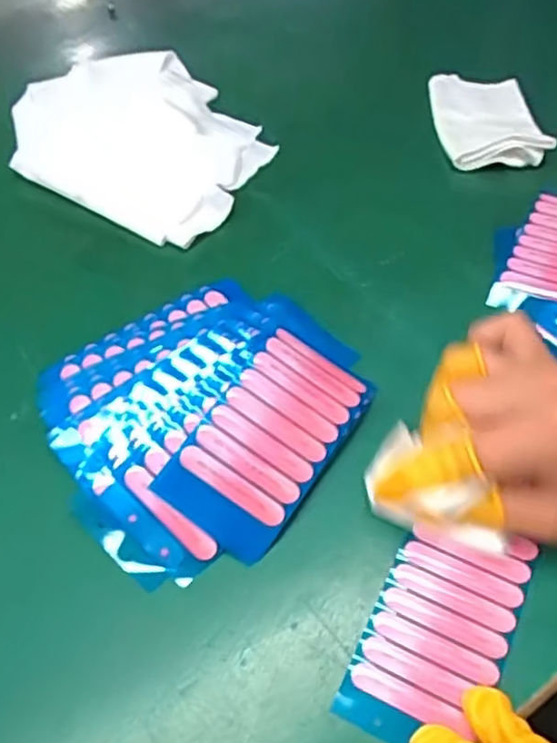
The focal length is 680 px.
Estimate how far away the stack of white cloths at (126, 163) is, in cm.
44.2
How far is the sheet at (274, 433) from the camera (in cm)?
30.9
